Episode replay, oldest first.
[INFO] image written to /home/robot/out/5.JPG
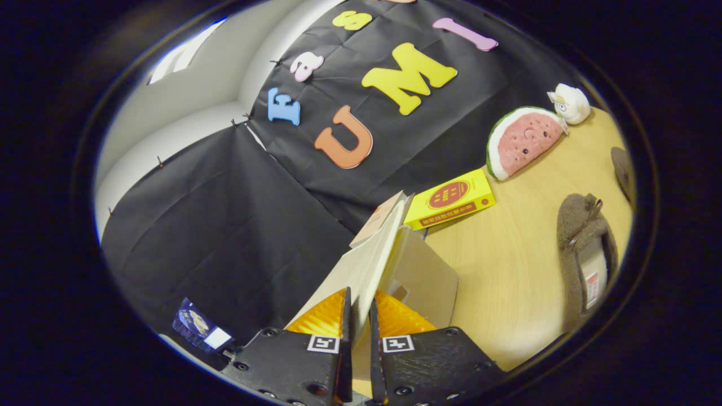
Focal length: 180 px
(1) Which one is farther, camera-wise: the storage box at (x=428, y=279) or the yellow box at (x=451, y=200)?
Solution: yellow box
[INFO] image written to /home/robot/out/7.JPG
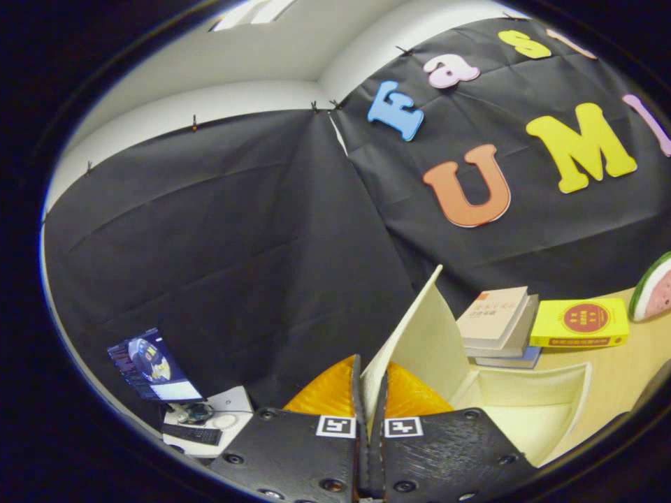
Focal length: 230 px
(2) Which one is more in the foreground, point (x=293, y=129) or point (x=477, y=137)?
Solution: point (x=477, y=137)
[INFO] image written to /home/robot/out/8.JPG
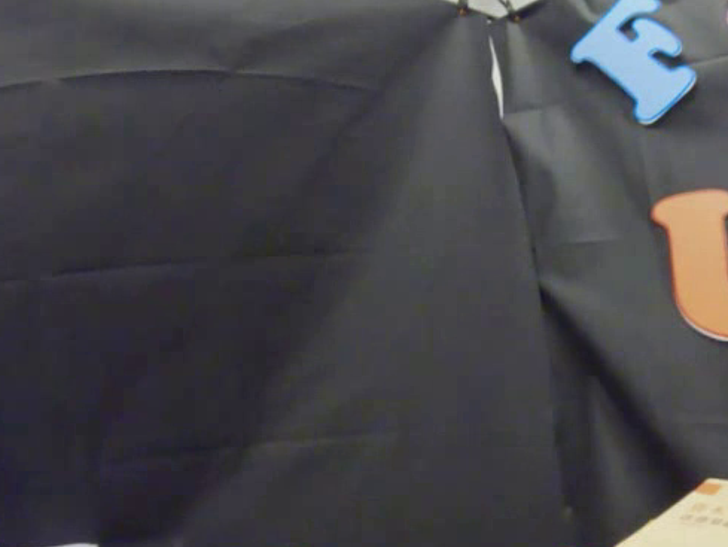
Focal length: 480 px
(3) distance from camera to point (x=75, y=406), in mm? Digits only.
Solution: 697
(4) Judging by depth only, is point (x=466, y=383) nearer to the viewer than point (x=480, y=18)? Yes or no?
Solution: yes
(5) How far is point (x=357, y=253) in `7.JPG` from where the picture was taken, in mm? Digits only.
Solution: 999
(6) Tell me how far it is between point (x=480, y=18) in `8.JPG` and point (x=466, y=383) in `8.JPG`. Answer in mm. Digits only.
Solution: 1135
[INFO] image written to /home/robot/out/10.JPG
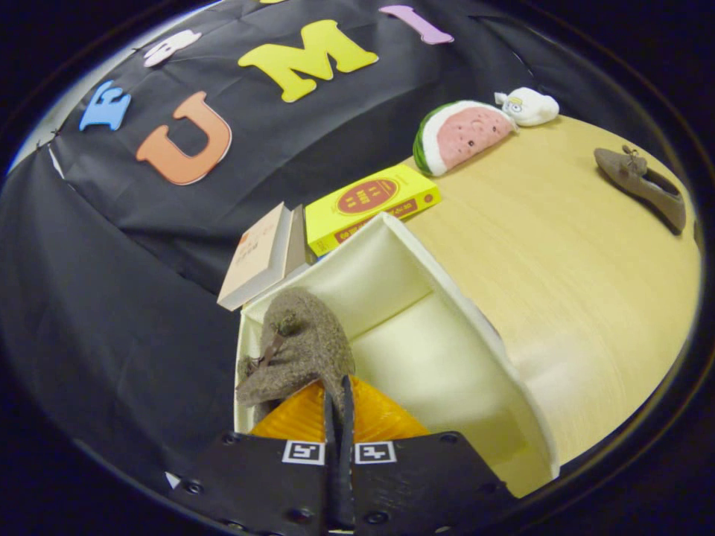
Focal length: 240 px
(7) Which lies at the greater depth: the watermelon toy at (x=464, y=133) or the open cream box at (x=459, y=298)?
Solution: watermelon toy
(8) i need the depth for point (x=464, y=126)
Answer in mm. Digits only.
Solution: 396
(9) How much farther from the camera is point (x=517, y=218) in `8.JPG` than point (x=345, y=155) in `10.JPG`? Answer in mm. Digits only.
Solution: 332
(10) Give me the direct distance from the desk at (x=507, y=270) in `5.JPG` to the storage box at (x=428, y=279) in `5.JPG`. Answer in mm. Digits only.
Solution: 147
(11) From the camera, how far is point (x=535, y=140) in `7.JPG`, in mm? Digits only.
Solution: 425
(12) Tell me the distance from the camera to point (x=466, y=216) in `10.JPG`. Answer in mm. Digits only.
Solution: 391
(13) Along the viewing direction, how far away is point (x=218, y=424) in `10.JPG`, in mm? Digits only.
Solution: 599
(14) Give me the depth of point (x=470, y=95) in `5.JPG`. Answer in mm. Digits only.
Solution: 513
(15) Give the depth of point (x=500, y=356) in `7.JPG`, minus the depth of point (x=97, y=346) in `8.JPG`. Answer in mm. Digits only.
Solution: -344
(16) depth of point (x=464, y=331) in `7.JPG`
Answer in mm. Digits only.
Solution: 491
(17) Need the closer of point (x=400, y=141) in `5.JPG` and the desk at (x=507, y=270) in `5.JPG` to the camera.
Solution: desk at (x=507, y=270) in `5.JPG`
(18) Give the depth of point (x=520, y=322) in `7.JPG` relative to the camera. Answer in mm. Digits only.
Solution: 407
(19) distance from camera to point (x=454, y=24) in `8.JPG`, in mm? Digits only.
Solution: 1119
